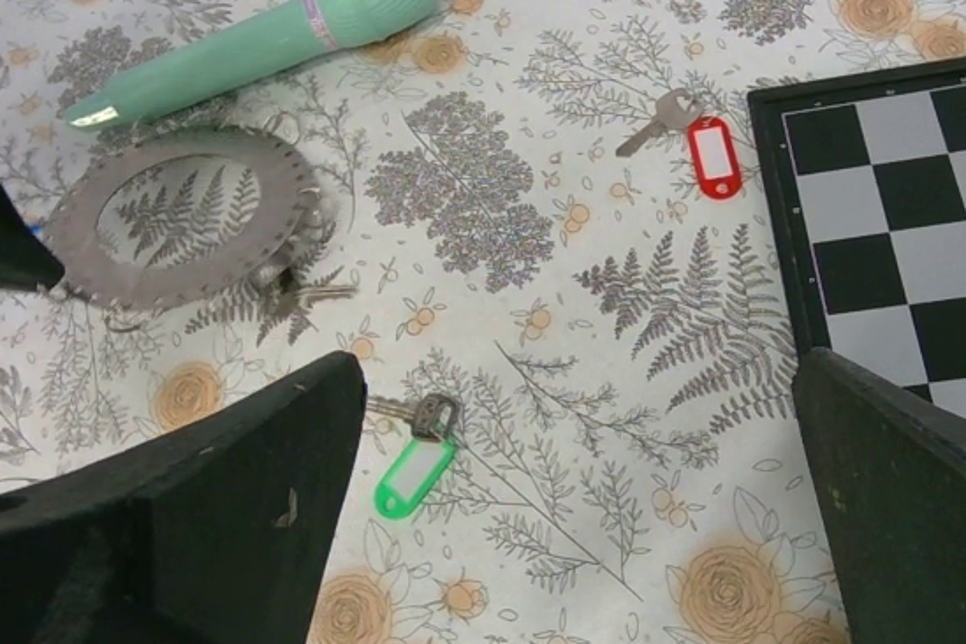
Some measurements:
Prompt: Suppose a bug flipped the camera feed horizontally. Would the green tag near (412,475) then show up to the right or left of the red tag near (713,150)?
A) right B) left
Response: A)

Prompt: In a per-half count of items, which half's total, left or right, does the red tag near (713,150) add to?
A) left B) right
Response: B)

